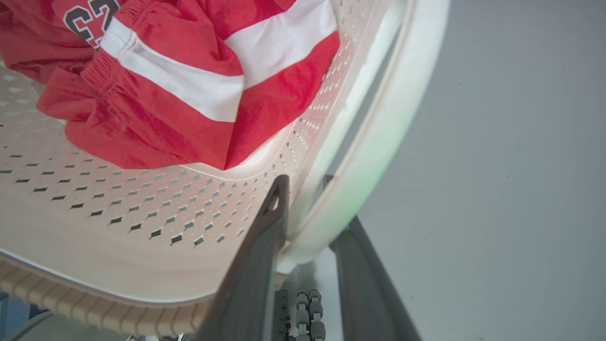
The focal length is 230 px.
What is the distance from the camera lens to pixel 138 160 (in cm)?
21.3

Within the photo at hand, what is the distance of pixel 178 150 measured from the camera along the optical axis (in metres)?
0.22

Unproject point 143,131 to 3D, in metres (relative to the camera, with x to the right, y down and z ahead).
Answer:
(-0.138, -0.031, 0.204)

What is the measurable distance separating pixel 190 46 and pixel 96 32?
2.74 inches

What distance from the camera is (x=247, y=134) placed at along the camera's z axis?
24.1 centimetres

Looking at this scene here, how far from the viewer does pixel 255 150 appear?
0.817 ft

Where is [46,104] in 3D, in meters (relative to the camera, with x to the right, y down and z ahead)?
(-0.214, -0.052, 0.186)

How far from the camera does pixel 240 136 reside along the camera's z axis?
241 mm

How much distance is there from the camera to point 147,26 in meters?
0.18

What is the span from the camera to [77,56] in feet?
0.60

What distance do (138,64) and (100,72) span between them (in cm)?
3.6

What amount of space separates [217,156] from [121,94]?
92 mm

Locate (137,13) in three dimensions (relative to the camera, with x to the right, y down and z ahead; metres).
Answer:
(-0.124, -0.117, 0.172)

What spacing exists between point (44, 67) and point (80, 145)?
2.69 inches

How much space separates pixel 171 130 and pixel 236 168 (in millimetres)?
72

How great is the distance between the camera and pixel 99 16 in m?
0.17

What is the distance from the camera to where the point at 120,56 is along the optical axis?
0.18 metres

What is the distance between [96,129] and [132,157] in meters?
0.04
